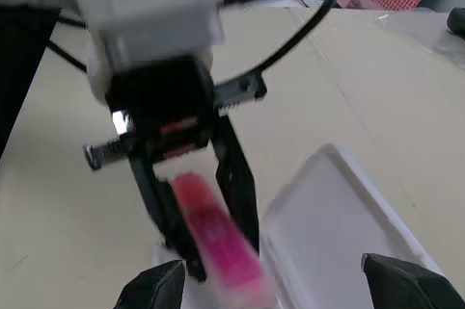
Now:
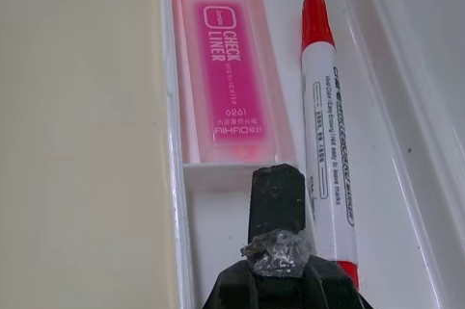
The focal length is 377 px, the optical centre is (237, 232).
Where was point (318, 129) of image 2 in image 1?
out of view
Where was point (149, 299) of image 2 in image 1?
out of view
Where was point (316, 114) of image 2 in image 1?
out of view
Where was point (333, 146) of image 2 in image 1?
out of view
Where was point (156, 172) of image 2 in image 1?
out of view
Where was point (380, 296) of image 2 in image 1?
out of view
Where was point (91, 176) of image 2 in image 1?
out of view
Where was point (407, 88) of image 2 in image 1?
out of view
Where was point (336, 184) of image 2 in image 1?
out of view
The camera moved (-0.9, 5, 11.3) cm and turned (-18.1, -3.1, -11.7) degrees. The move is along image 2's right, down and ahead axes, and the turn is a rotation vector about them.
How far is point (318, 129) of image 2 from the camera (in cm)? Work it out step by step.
Same point in image 1: out of view, so can't triangulate
Estimated depth ~ 13.2 cm
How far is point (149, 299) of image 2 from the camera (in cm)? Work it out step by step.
Same point in image 1: out of view, so can't triangulate
Estimated depth ~ 11.2 cm
